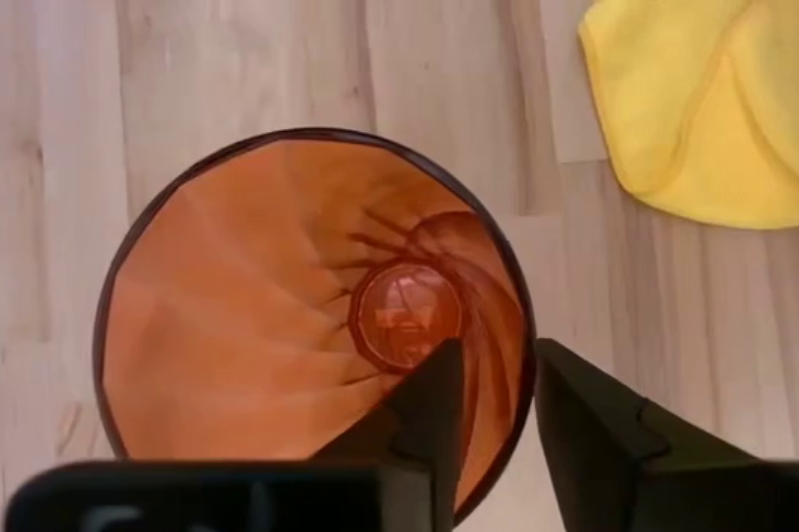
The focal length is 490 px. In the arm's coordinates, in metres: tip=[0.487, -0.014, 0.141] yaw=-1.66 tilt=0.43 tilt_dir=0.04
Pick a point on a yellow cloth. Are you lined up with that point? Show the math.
Yellow cloth: pixel (760, 95)
Where the gripper would land: (495, 328)
Gap right in the picture: about 0.130 m
Gap up in the picture: about 0.114 m
Picture right, in the arm's axes = (cos(yaw), sin(yaw)) = (cos(-1.66), sin(-1.66)) = (-0.089, -0.996)
Picture up, in the arm's axes = (-sin(yaw), cos(yaw)) = (0.996, -0.089)
Move = gap right * picture right + gap up * picture up = 0.130 * (-0.089, -0.996) + 0.114 * (0.996, -0.089) = (0.102, -0.140) m
Target = tip + move = (0.487, -0.014) + (0.102, -0.140) = (0.589, -0.154) m
Distance to move = sqrt(0.102^2 + (-0.140)^2) = 0.173 m
Lined up (within 0.02 m)? 0.173 >= 0.02, so no
